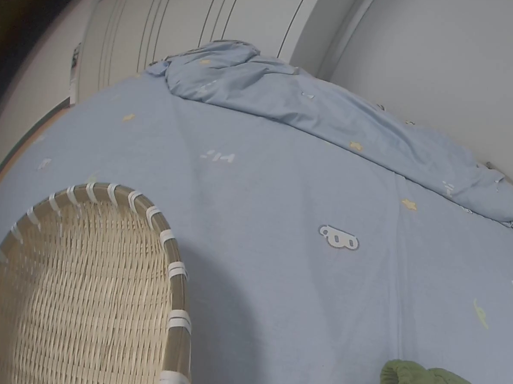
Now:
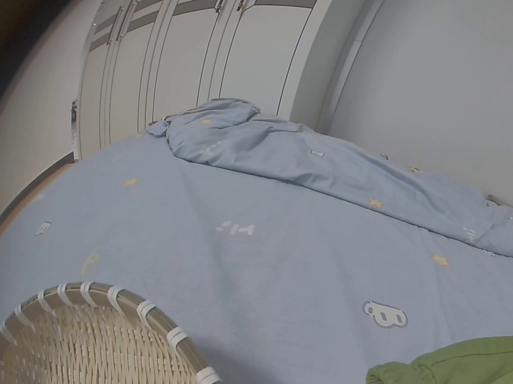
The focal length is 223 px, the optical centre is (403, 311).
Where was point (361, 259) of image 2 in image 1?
[328, 190]
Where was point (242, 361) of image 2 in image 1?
[204, 257]
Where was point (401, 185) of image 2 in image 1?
[385, 133]
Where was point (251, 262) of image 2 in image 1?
[226, 183]
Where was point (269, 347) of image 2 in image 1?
[229, 248]
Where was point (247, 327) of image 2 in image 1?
[213, 232]
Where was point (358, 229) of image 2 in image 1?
[332, 166]
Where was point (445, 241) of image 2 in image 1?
[421, 190]
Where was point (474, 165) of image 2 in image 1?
[476, 130]
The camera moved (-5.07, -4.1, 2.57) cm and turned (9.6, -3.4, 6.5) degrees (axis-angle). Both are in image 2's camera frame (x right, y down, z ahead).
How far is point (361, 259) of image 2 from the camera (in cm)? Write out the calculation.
Same point in image 1: (328, 190)
Lens distortion: too large to triangulate
Estimated depth ≈ 30.0 cm
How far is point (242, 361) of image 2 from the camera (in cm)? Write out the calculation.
Same point in image 1: (204, 257)
Lens distortion: too large to triangulate
Estimated depth ≈ 15.0 cm
